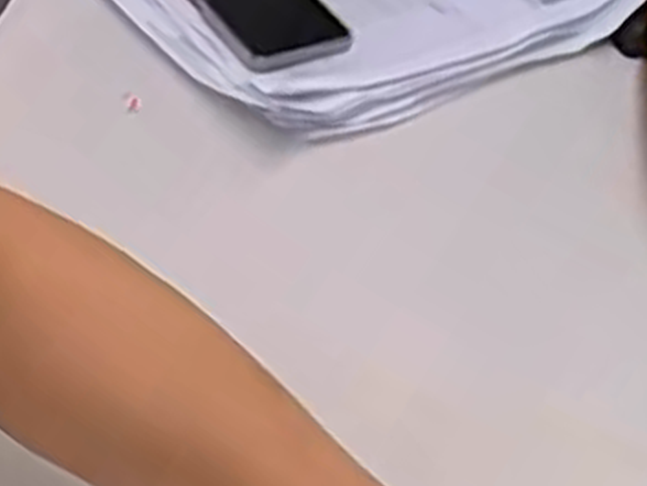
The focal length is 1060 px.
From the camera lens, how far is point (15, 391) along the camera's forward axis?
36.1 centimetres

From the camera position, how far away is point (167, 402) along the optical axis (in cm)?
36.6

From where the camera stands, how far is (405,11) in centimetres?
72.2

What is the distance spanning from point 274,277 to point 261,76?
123 mm

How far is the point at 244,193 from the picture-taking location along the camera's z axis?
0.638m

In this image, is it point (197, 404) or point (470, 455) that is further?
point (470, 455)

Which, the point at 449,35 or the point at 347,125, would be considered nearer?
the point at 347,125

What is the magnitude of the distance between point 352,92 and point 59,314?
0.326 meters

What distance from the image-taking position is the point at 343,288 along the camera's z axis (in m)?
0.638

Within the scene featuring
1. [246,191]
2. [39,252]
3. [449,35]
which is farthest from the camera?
[449,35]

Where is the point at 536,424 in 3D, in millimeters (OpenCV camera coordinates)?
(119, 104, 639)

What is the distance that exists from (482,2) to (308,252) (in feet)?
0.727

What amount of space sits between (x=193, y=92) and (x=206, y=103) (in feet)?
0.038

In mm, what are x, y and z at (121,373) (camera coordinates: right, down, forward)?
(-70, 46, 365)

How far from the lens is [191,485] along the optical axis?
369 millimetres

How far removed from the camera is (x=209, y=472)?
36.7 cm

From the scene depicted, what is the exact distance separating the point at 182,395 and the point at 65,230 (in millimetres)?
74

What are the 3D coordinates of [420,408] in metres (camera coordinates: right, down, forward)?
(0.056, 0.100, 0.663)

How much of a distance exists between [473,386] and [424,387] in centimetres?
2.9

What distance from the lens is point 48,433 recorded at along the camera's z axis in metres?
0.371

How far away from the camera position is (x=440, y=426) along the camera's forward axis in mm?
663

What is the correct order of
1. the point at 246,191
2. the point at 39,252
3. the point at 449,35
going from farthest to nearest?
the point at 449,35
the point at 246,191
the point at 39,252

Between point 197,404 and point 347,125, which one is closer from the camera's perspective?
point 197,404
